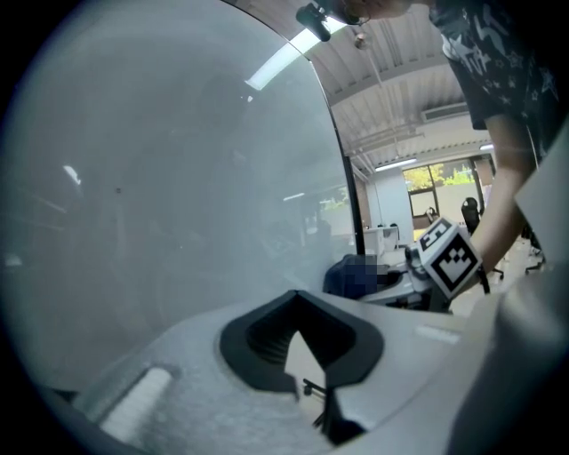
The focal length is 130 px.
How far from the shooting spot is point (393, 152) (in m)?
3.02

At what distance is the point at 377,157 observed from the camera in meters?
3.38

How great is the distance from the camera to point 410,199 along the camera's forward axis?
10.953ft

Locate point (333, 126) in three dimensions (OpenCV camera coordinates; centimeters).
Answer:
(12.3, -28.1, 31.9)

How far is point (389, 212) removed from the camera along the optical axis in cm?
362.2

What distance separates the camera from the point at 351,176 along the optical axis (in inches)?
12.55

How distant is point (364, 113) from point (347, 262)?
2.84m

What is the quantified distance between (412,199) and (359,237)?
4818 millimetres

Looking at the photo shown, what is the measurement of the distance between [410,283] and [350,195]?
0.23 meters

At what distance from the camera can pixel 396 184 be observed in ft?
11.58

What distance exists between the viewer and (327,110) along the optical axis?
0.32 metres

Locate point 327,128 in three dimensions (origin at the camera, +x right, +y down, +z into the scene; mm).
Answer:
(96, -251, 294)

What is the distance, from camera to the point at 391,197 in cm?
361.5

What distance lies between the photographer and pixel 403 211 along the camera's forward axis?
3.40 metres

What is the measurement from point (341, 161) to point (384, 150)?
4093mm

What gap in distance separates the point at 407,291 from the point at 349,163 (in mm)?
316

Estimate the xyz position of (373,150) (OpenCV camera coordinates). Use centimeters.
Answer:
(199.5, -180.5, 266.0)
